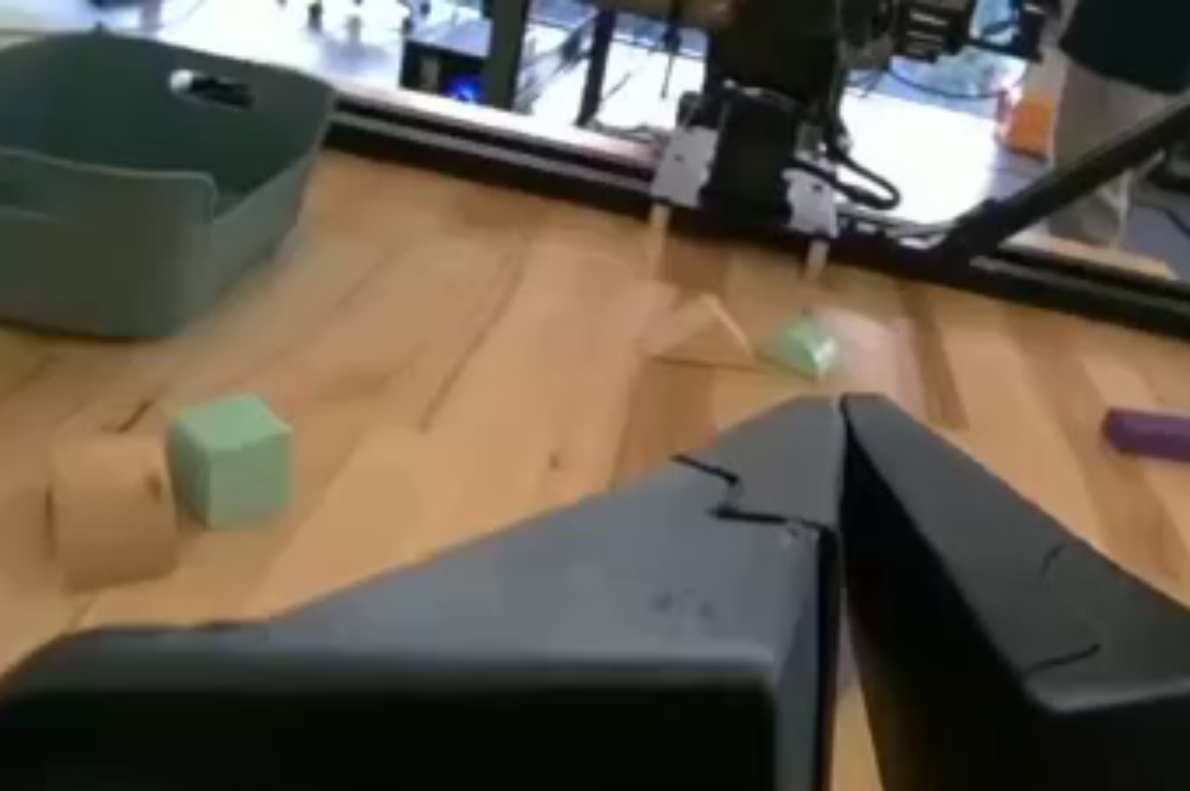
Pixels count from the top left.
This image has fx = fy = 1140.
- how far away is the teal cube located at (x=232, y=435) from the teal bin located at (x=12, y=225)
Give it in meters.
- 0.145 meters
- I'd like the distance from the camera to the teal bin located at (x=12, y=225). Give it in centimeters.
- 43.2 centimeters
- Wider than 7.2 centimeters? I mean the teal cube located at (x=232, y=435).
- no
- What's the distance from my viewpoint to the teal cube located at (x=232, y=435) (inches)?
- 14.7 inches
